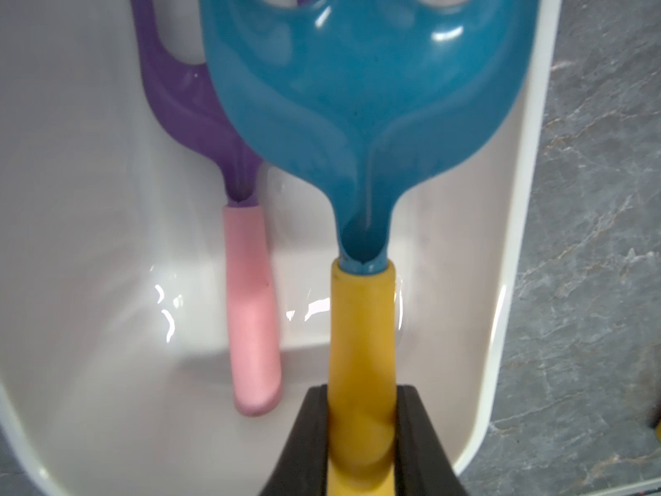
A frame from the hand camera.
Do you think the spot at pixel [593, 181] or the spot at pixel [541, 390] is closer to the camera?
Options: the spot at pixel [593, 181] | the spot at pixel [541, 390]
Answer: the spot at pixel [593, 181]
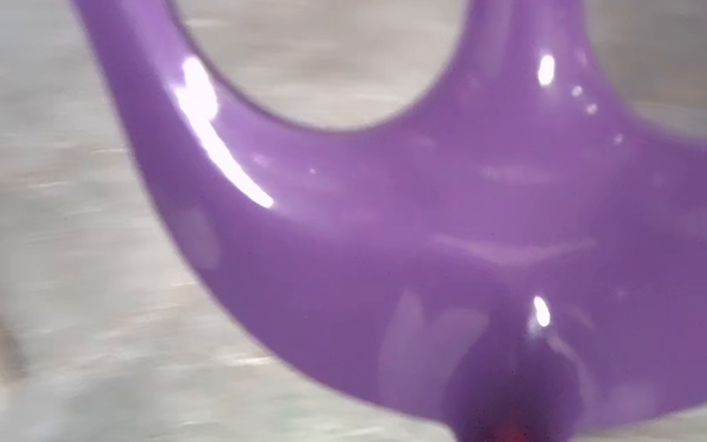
Do you think the spot at pixel [265, 34] or the spot at pixel [121, 309] is closer to the camera?
Options: the spot at pixel [265, 34] | the spot at pixel [121, 309]
Answer: the spot at pixel [265, 34]
